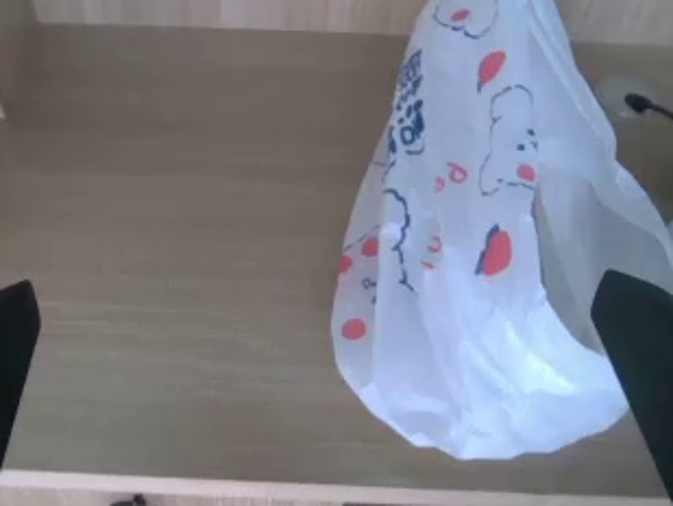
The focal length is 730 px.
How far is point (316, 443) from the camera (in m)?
0.450
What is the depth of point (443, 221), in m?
0.417
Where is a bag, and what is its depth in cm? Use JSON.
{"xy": [499, 208], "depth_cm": 38.6}
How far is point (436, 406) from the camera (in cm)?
41.6
